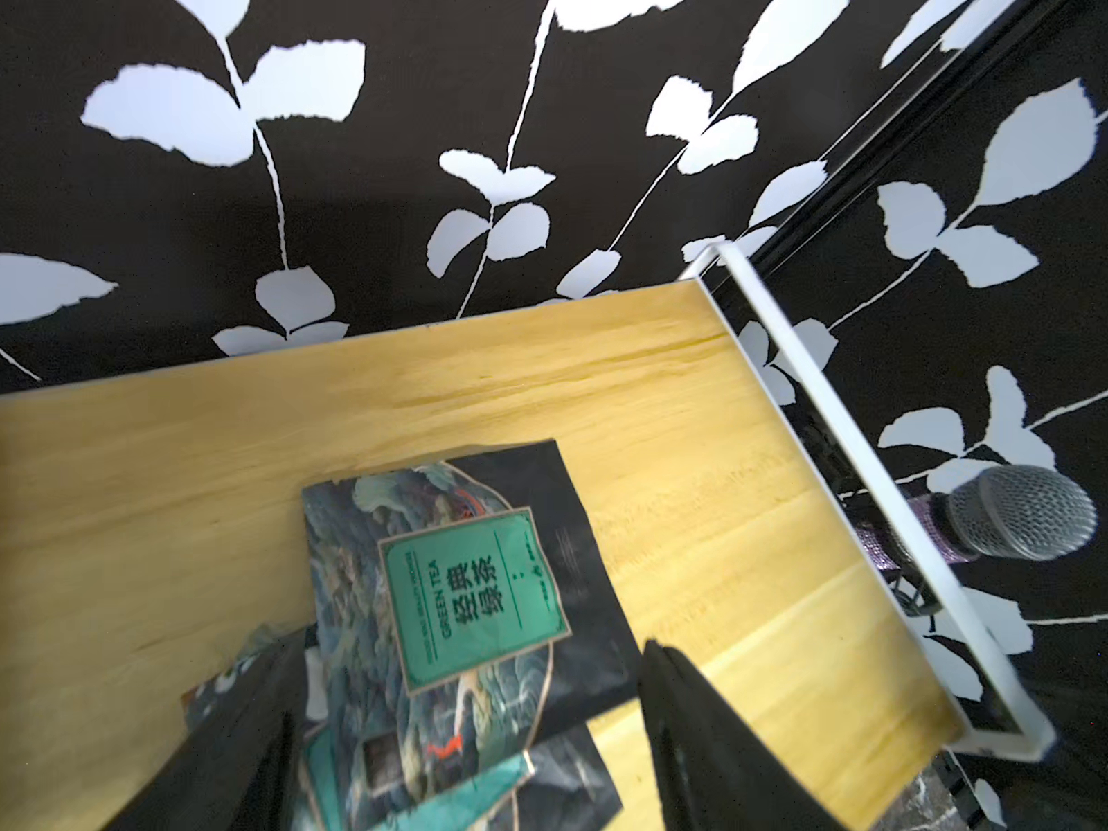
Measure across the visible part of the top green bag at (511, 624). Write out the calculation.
Real size ≈ 8.7 cm
Edges: (323, 660), (618, 605)
Size in the image = √((618 - 323)² + (660 - 605)²) = 300 px
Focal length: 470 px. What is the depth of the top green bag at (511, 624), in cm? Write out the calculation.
Depth = focal length · real size / size in the image = 470 · 8.7 / 300 = 13.6 cm
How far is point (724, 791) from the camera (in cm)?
6.3
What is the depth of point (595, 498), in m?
0.167
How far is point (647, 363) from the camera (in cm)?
20.2
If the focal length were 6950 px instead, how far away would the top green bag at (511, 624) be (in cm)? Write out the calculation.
Depth = focal length · real size / size in the image = 6950 · 8.7 / 300 = 201.5 cm
